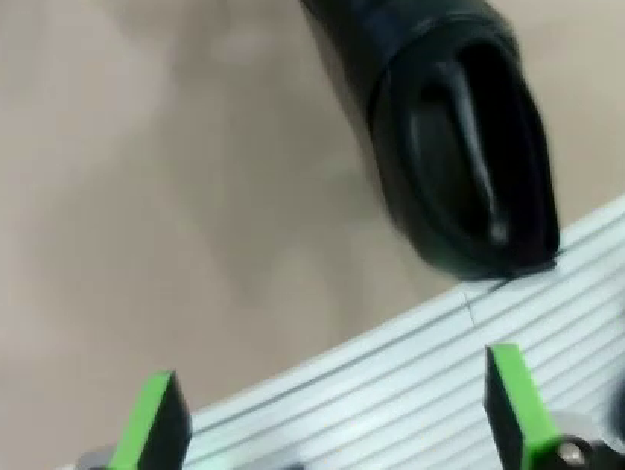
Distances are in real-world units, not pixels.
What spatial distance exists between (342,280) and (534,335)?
320 millimetres

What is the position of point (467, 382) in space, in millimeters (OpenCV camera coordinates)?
(160, 154, 547)

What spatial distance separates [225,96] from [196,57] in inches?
1.01

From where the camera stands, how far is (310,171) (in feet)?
0.984

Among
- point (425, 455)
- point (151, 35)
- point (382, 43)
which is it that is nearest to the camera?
point (382, 43)

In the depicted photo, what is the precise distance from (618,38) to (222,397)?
35.0cm

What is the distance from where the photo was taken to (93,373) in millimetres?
308

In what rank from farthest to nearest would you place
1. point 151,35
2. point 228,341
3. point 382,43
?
point 228,341 → point 151,35 → point 382,43

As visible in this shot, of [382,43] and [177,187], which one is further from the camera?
[177,187]

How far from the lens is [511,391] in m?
0.116

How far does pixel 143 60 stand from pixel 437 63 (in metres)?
0.149

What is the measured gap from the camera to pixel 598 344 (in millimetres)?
575

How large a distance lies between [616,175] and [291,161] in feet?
0.758

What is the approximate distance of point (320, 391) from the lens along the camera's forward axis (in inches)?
20.13

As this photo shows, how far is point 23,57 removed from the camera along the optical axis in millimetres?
248

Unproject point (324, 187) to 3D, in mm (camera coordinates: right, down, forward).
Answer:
(7, -26, 305)

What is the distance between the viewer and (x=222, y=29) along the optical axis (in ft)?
0.878

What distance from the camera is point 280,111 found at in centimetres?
28.7

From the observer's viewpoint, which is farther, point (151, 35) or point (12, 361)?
point (12, 361)

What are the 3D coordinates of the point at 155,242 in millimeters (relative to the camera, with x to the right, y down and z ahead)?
(-85, 4, 293)

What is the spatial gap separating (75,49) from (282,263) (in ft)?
0.533

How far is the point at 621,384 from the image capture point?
60.8cm
